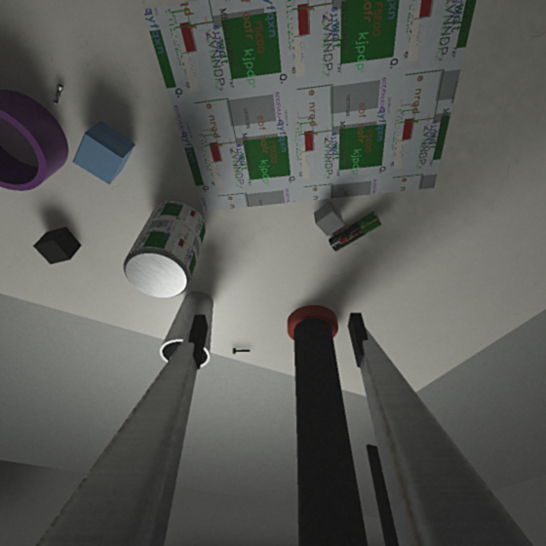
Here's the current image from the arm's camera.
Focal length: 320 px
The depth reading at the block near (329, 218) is 402mm.
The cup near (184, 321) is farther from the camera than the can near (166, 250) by 129mm.
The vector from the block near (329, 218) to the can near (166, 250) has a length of 199mm.
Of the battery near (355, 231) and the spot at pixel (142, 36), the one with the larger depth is the battery near (355, 231).
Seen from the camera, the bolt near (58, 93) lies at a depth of 332mm.
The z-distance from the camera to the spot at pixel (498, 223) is 434mm.
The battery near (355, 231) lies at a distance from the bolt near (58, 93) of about 369mm.
